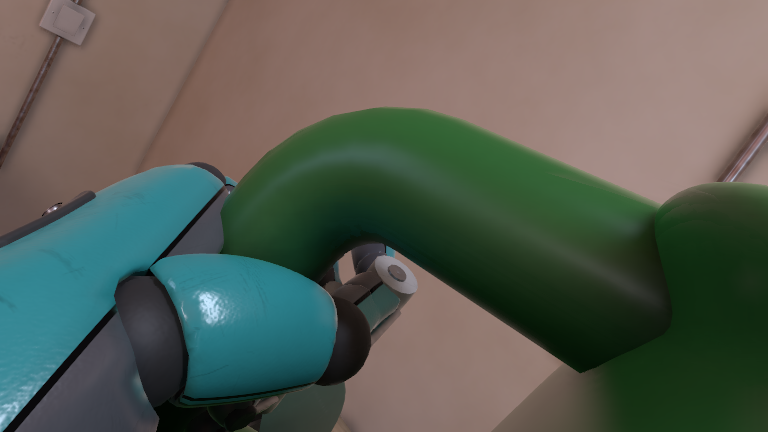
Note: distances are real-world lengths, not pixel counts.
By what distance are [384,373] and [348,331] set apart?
648mm

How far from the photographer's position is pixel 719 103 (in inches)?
20.15

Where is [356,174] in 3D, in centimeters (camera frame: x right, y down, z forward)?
(-0.4, -0.6, 6.5)

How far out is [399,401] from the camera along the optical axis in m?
0.654

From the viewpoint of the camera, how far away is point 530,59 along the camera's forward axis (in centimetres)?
66.3

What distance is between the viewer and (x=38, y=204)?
1.193 m

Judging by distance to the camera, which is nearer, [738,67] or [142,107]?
[738,67]

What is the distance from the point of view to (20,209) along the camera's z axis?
46.13 inches

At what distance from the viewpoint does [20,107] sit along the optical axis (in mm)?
1062

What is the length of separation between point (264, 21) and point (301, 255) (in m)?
1.181

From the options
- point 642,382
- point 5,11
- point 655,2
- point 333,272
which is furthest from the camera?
point 5,11

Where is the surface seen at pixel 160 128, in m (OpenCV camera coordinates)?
(-0.652, -0.255, 1.291)

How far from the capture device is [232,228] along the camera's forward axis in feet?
0.236

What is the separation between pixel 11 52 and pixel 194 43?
40.8cm

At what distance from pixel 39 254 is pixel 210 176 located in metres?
0.036

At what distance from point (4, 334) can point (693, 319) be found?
0.198 feet

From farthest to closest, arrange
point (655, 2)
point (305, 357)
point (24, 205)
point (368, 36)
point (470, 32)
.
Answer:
point (24, 205)
point (368, 36)
point (470, 32)
point (655, 2)
point (305, 357)

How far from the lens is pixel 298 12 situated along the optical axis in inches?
40.64

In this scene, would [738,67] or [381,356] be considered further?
[381,356]

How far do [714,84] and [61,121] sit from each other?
1360mm

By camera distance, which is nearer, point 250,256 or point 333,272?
point 250,256

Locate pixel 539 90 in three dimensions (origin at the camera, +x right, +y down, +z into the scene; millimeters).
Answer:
(226, -182, 643)

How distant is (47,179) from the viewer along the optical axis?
1.176m
